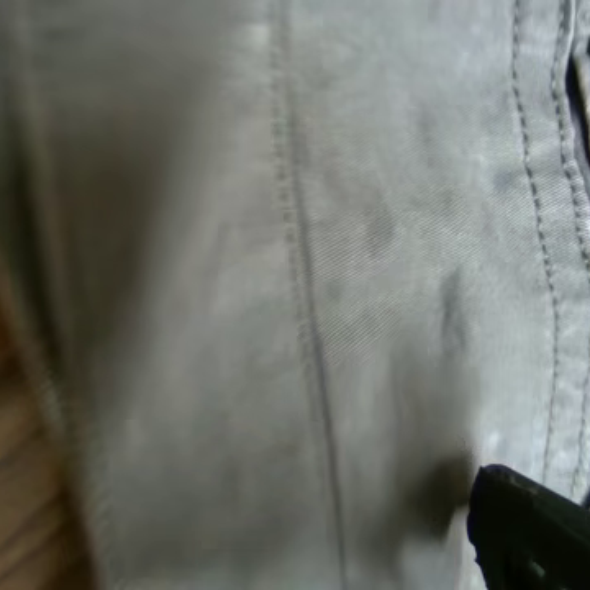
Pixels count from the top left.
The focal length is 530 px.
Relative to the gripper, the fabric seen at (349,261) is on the right.
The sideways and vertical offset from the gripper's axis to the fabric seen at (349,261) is 0.026 meters to the right and 0.033 meters up.
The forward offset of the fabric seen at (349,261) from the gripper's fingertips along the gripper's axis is 0.025 meters.
